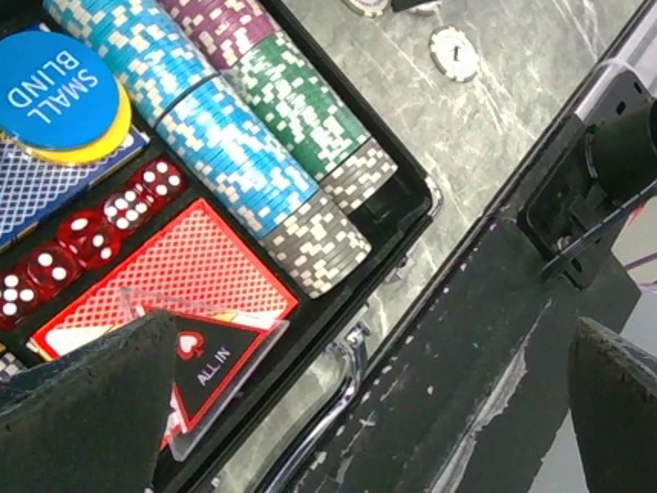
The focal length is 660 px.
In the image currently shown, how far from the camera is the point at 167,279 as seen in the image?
0.938 feet

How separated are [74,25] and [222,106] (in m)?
0.069

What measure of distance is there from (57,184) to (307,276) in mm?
110

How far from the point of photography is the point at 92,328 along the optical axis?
0.880 feet

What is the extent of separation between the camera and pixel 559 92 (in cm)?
48.0

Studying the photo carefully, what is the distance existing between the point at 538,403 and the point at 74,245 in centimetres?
27.1

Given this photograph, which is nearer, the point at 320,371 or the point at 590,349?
the point at 590,349

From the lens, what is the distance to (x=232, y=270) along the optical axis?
0.984 ft

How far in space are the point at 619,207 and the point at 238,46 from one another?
0.904 ft

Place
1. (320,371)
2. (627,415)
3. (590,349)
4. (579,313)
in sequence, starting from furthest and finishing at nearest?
(579,313) → (320,371) → (590,349) → (627,415)

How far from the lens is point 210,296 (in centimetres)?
29.2

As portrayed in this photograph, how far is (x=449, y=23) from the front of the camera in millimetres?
444

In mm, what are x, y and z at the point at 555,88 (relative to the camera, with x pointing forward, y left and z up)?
(478, -170, 118)

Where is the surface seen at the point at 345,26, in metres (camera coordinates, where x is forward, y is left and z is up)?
(0.402, -0.011, 0.133)

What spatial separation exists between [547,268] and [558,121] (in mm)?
147

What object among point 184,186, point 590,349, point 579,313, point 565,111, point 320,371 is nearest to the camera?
point 590,349

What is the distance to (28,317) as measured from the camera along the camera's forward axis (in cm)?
26.2

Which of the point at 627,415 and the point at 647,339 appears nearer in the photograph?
the point at 627,415

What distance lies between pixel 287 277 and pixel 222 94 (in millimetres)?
88

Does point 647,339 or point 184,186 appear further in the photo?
point 647,339

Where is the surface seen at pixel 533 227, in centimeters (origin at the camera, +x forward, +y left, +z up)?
(41.9, -13.4, 1.3)

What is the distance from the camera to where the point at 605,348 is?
0.385 feet

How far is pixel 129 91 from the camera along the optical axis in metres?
0.295
